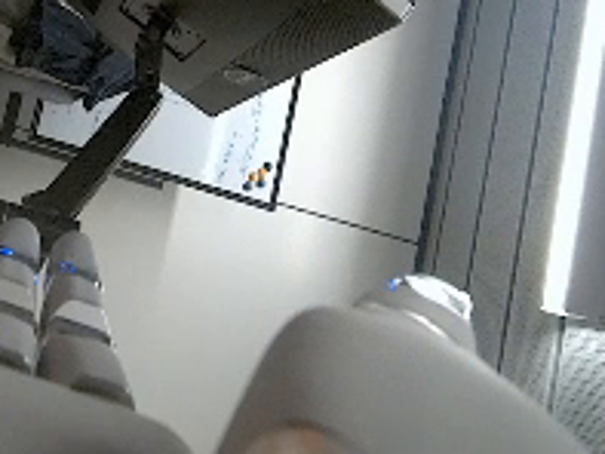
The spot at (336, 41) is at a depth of 0.77 metres.
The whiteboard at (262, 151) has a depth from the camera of 2.12 metres.
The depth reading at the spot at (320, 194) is 2.44 metres.
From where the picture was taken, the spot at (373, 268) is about 2.54 metres away.
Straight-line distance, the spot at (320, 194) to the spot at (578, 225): 0.81 metres.
